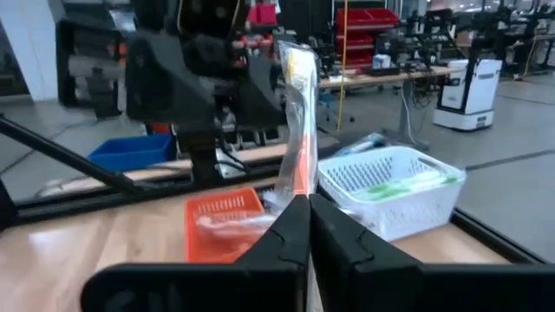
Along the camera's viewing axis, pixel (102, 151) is 2.13 meters out.
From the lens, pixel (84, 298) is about 0.04 meters away.
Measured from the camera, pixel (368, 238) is 0.07 meters away.
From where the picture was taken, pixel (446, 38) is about 3.57 meters away.
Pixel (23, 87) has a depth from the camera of 4.39 meters.
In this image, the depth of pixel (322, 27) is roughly 4.57 meters.
